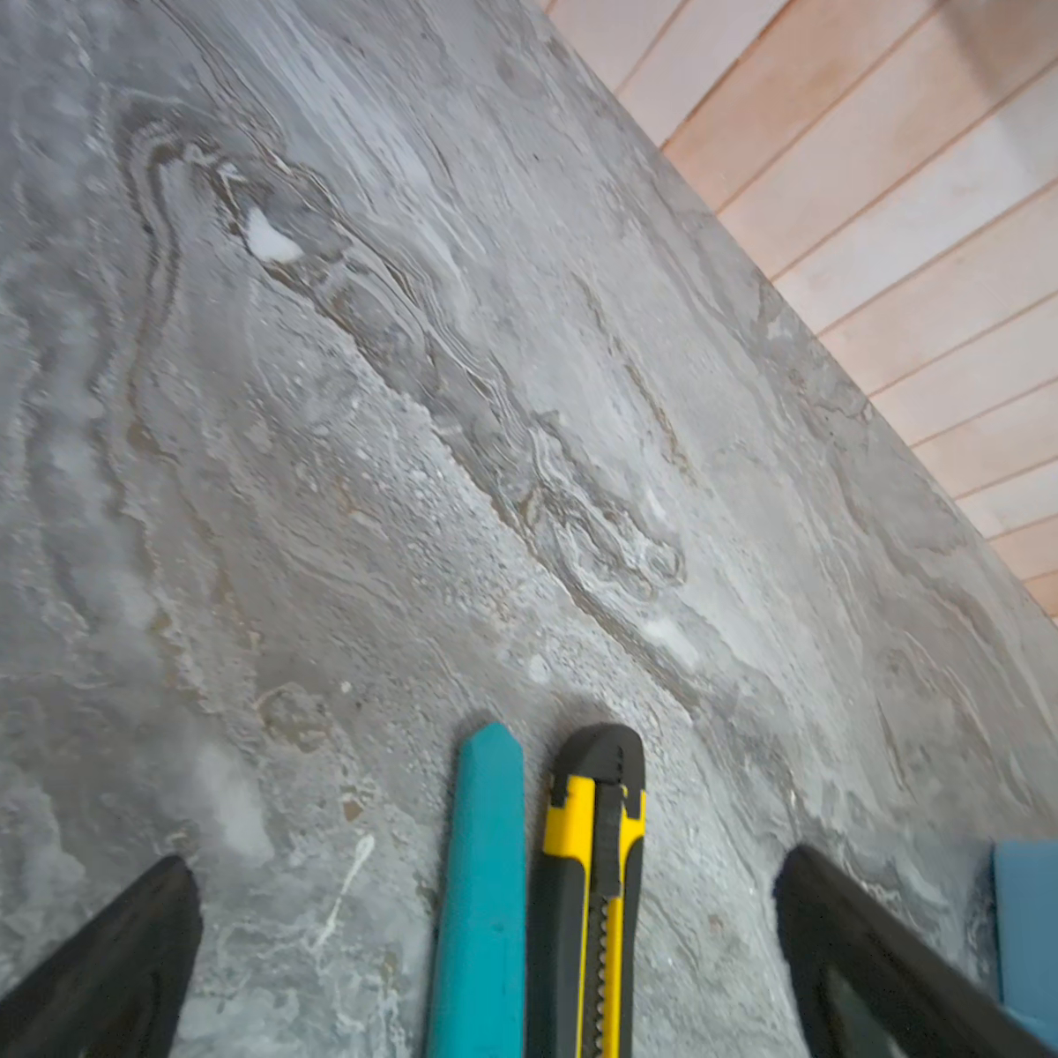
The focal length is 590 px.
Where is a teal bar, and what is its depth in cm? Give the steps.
Position in the image: (480, 938)
Edges: (444, 889), (524, 892)
Span in pixels = √((524 − 444)² + (892 − 889)²) = 80 px
Actual span ≈ 2.5 cm
Depth = focal length × actual span ÷ span in pixels = 590 × 2.5 ÷ 80 = 18.4 cm
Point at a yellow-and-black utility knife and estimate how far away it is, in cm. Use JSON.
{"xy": [586, 883], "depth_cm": 19.5}
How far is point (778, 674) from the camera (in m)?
0.315
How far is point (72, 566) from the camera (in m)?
0.157
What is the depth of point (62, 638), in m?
0.151
